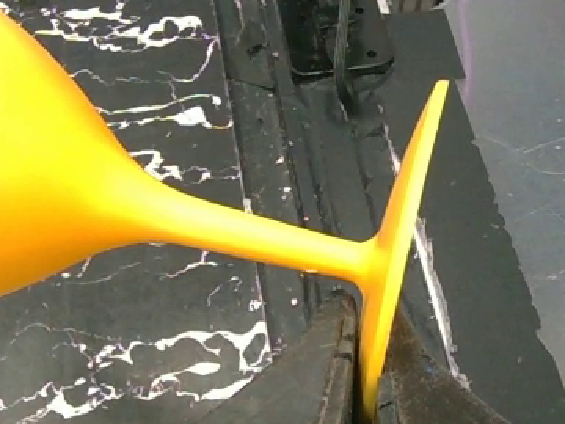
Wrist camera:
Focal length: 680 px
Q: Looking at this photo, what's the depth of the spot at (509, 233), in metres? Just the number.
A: 0.391
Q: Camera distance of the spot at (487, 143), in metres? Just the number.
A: 0.422
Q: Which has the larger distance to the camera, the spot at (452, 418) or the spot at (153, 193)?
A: spot at (153, 193)
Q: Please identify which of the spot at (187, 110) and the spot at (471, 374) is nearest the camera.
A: spot at (471, 374)
